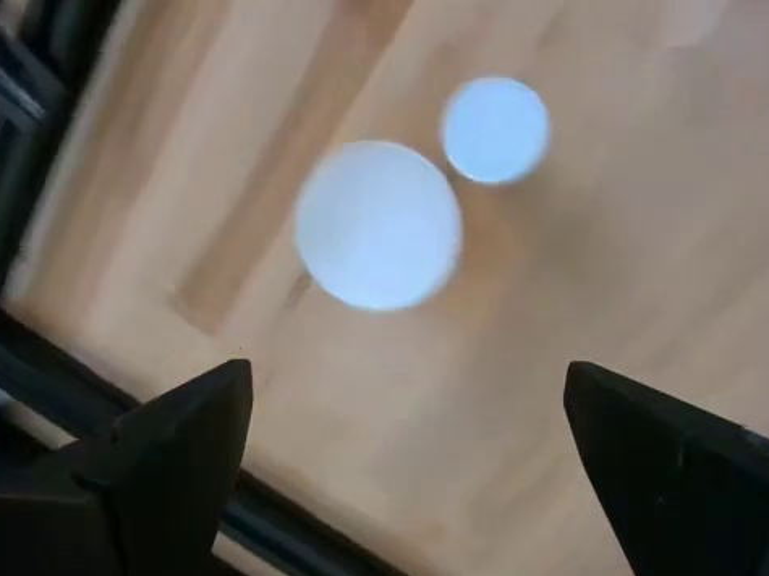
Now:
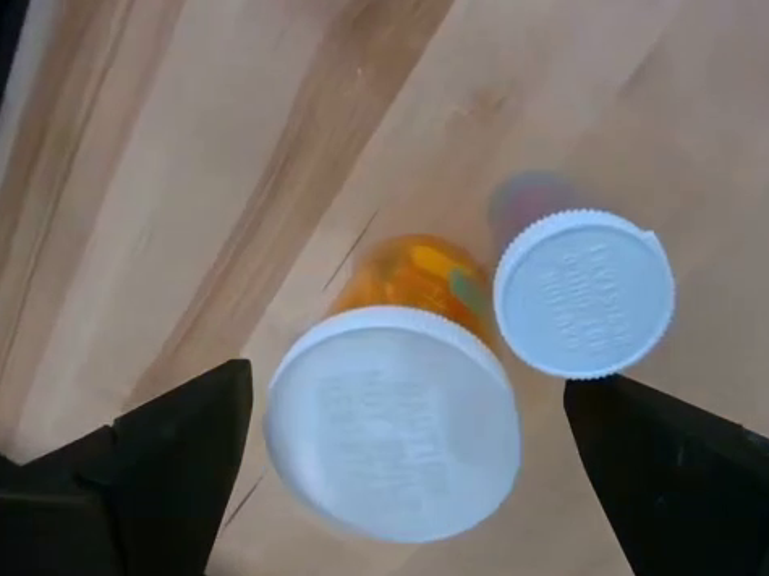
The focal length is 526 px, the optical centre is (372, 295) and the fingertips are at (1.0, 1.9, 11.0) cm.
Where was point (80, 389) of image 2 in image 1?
[135, 292]
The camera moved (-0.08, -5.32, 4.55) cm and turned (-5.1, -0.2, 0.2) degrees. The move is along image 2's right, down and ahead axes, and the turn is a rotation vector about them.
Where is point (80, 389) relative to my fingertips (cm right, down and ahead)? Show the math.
Match in image 1: (135, 292)
Lens distortion: small
Without the rotation = (135, 292) rotated by (5.1, 0.2, -0.2) degrees = (136, 246)
Disparity in y = 246 - 389 = -143 px
Pixels from centre = 246 - 295 = -49 px
Depth = (focal length · move down - pixels from centre · move ahead) / disparity = (526 · (-5.32) - (-49) · 4.55) / (-143) = (-2798.32 - (-222.95)) / (-143) = -2575.37 / (-143) = 18.0 cm
Right of the camera = (x - centre x) · depth / focal length = (80 - 372) · 18.0 / 526 = -10.0 cm
Down from the camera = (y - centre y) · depth / focal length = (389 - 295) · 18.0 / 526 = 3.2 cm
Offset = (right, down, depth) - fingertips = (-10.0, 3.2, 18.0) - (1.0, 1.9, 11.0) = (-11.0, 1.3, 7.0) cm
Between the fingers? no
